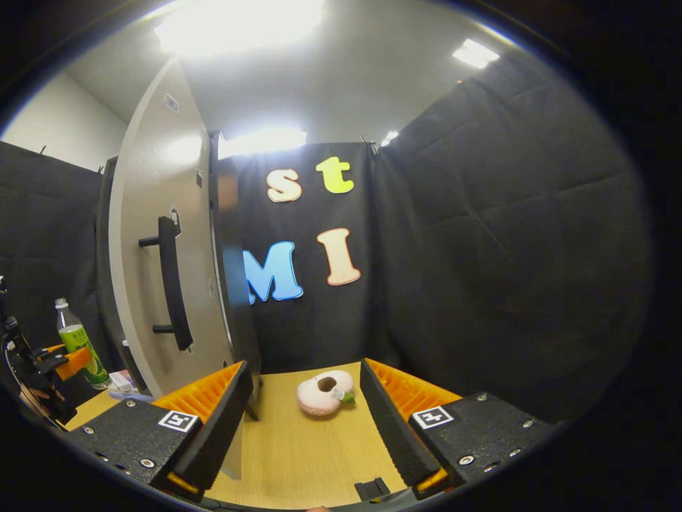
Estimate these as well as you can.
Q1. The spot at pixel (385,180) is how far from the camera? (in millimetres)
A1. 1035 mm.

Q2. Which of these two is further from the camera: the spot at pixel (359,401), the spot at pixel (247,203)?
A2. The spot at pixel (247,203).

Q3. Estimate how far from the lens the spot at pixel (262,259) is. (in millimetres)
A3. 948 mm.

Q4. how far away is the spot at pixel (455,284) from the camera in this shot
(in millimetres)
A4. 716 mm.

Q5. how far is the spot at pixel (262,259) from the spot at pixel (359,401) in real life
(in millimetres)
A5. 747 mm.

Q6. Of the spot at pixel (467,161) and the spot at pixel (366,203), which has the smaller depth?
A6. The spot at pixel (467,161).

